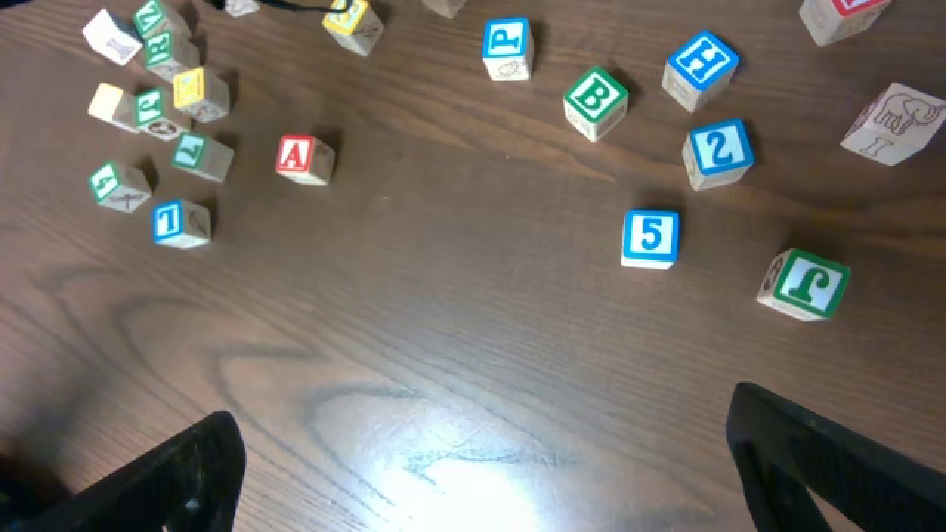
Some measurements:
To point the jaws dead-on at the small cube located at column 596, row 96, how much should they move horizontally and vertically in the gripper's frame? Right by 3.1 in; up by 1.6 in.
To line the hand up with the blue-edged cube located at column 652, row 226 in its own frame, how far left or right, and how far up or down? Right by 4.2 in; down by 1.0 in.
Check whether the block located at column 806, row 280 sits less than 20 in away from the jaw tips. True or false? True.
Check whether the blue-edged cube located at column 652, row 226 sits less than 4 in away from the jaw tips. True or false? False.
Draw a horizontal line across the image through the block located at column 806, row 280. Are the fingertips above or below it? Below.
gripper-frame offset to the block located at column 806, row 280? Right by 7.1 in; down by 1.7 in; forward by 6.2 in.
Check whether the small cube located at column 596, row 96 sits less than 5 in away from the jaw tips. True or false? False.
